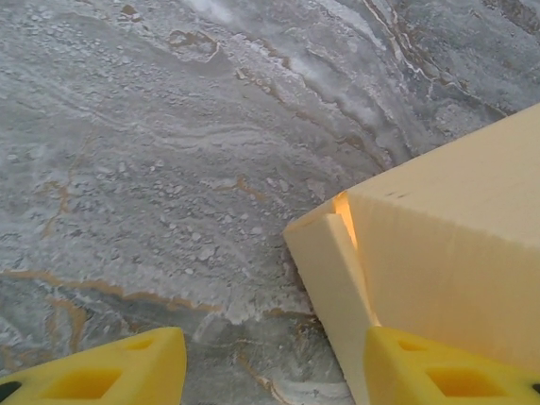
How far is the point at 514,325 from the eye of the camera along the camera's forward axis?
0.080m

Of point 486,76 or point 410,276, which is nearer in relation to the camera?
point 410,276

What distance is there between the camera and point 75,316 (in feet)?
0.399

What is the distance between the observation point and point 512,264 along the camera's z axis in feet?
0.263

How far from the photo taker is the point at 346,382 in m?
0.145

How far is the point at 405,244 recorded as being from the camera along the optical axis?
98mm

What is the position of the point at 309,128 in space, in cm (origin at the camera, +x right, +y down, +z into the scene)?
(1.8, -3.4, 17.4)

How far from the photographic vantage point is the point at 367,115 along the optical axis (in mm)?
188

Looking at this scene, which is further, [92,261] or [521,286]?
[92,261]

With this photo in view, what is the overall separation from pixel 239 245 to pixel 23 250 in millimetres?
75

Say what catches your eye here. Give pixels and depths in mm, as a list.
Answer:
- box (463, 245): 87 mm

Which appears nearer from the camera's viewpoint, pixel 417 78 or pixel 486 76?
pixel 417 78

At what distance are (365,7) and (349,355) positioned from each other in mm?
186

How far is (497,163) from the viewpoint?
0.379 ft

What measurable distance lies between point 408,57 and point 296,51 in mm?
70

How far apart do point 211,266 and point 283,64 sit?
0.338 ft

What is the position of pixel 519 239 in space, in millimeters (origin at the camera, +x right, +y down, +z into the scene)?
(54, 8, 80)

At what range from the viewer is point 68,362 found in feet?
0.230
